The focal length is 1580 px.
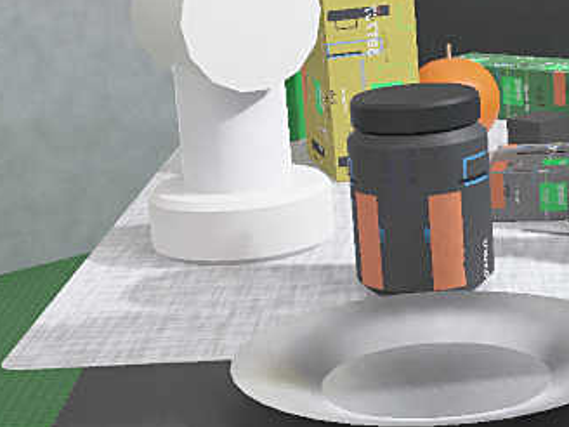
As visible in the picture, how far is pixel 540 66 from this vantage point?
45.37 inches

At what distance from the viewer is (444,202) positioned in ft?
2.41

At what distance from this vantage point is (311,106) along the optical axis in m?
1.07

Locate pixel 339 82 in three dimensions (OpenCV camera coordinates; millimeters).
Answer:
(35, -83, 1000)

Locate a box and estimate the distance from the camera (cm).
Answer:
[555, 181], 86.7 cm

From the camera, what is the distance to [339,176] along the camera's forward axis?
101.3cm

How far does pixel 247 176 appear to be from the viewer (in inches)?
33.34

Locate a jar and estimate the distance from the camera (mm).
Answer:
[420,188], 731 mm

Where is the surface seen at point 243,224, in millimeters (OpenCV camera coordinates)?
(-22, 6, 831)

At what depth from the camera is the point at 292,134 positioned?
1161 millimetres

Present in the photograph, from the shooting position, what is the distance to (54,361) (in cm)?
70.6

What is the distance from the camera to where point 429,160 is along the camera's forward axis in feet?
2.39
